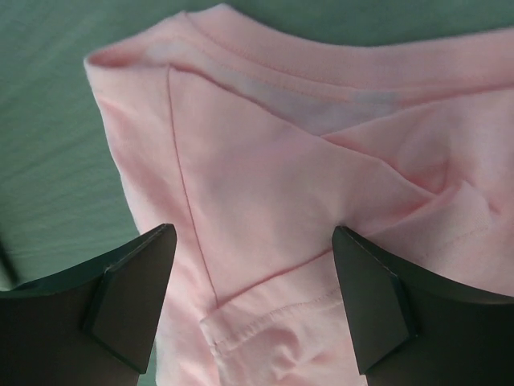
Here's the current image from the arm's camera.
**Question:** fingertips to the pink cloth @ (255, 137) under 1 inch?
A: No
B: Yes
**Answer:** A

